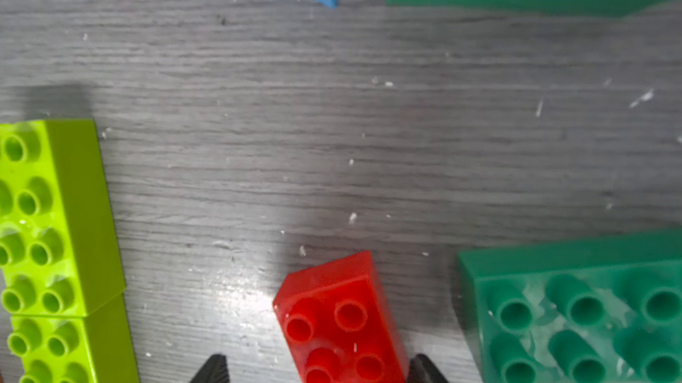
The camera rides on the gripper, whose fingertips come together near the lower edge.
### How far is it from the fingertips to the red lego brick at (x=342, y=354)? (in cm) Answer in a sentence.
Measured from the fingertips, the red lego brick at (x=342, y=354) is 0.9 centimetres away.

